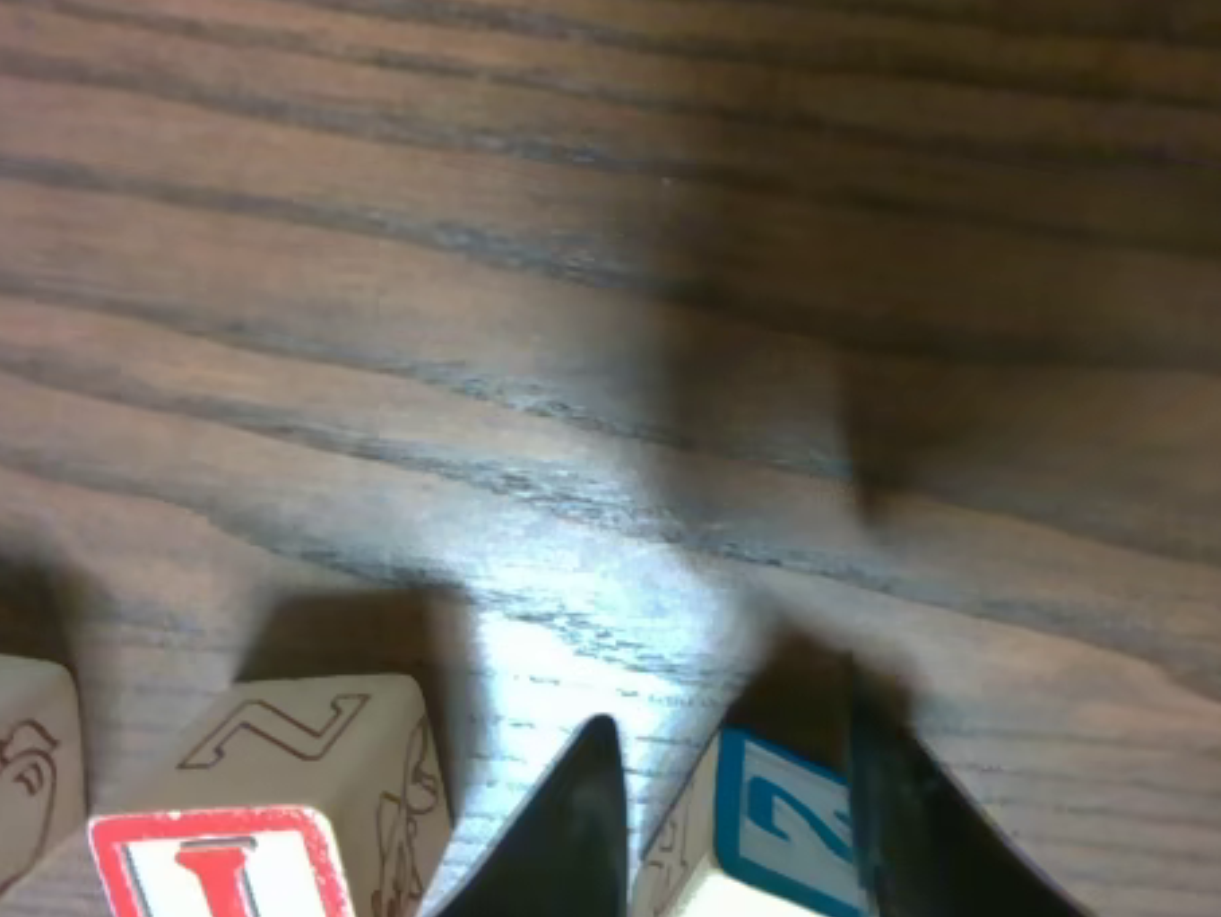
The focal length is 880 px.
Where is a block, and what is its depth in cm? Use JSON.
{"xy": [272, 843], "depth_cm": 9.9}
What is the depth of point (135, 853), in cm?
10.0
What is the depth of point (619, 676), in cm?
12.5
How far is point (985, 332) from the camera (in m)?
0.110
